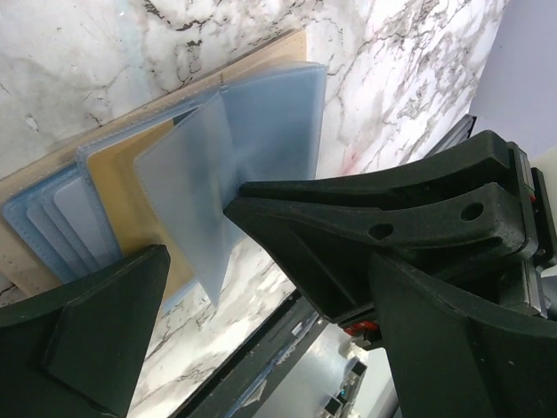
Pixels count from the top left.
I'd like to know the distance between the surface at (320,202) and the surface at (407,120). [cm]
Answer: 25.1 centimetres.
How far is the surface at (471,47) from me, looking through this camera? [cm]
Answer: 44.7 centimetres.
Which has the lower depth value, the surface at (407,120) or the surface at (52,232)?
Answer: The surface at (52,232).
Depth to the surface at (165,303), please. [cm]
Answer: 17.4 centimetres.
